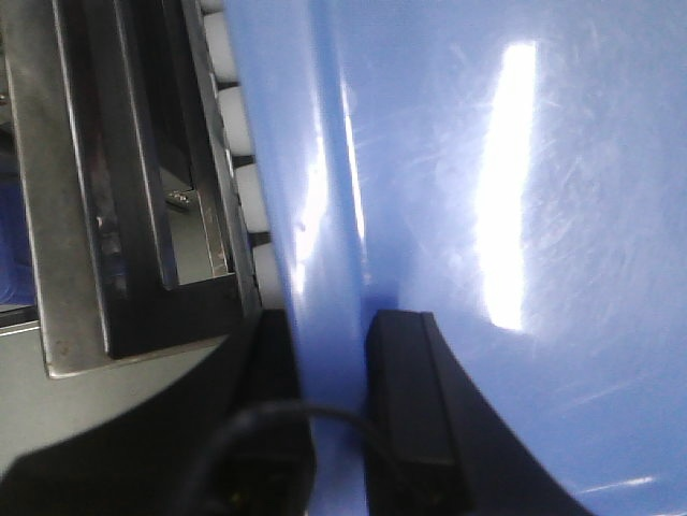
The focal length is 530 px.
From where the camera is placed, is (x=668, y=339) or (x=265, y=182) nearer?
(x=265, y=182)

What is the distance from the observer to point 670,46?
131mm

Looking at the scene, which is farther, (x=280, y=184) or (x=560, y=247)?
(x=560, y=247)

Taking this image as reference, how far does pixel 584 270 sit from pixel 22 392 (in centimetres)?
104.1

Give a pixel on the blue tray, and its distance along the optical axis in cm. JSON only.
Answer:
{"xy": [483, 161], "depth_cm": 12.9}

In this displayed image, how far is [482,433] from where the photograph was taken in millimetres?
73

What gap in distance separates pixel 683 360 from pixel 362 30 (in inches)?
4.64

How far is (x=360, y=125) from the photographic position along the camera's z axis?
0.417 feet

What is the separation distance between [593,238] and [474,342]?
39 mm

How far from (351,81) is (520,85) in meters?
0.040

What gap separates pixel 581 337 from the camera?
0.454 ft

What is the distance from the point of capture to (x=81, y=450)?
0.063 meters

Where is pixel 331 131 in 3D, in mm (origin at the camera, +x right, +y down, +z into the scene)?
(0, -19, 96)

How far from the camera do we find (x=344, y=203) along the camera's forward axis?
12.7cm

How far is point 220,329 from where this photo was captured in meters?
0.251

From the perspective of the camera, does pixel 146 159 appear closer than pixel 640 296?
No

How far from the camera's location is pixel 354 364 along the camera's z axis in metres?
0.096

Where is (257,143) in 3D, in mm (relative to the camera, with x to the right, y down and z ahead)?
(-13, -16, 92)
